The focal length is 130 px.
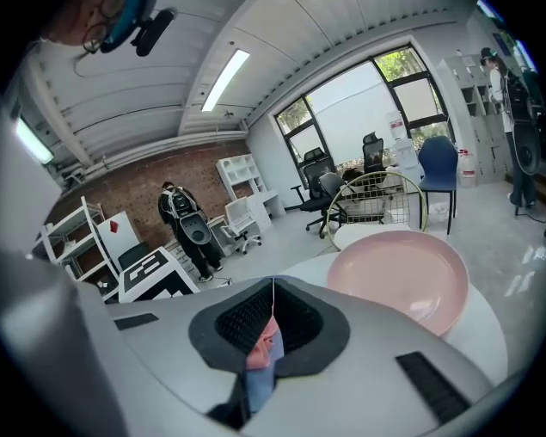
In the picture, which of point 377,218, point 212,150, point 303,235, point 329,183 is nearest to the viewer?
point 377,218

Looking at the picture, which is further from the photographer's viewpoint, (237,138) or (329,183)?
(237,138)

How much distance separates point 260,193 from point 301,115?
2111mm

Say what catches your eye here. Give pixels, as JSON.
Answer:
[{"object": "pink plate", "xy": [401, 274]}]

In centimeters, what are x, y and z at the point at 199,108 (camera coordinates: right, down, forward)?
(-144.2, -213.4, 187.6)

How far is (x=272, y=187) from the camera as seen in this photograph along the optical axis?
11.934 feet

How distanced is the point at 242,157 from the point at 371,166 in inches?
112.85

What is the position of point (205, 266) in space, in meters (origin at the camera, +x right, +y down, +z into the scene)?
(-1.012, 0.717, 1.761)

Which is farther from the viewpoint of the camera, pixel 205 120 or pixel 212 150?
pixel 212 150

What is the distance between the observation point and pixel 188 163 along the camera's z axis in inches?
96.41

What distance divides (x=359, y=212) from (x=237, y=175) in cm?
277.5

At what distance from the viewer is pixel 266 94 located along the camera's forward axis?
7.306 feet

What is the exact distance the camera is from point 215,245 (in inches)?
93.31

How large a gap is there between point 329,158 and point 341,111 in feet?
4.47

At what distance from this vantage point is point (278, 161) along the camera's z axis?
10.400 feet

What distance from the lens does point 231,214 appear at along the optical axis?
2.02 metres

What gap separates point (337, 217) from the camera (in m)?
1.73

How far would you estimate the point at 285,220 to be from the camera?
9.569ft
